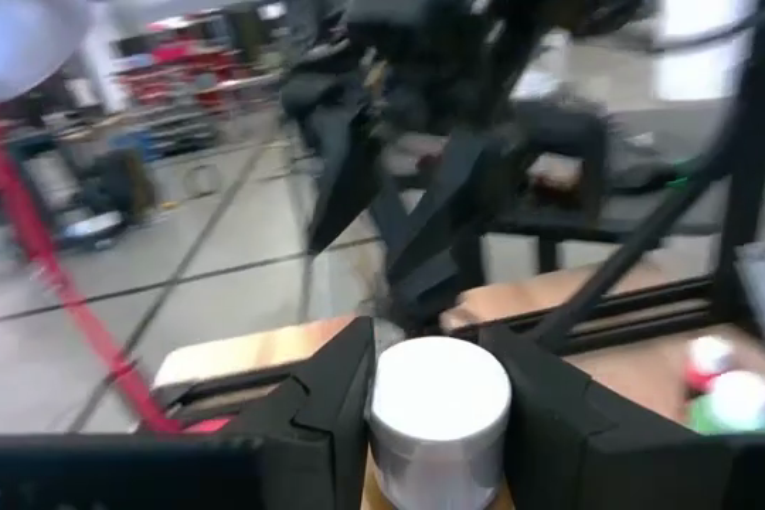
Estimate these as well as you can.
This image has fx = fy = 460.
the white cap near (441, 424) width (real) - 25 millimeters
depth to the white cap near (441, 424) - 77 millimeters
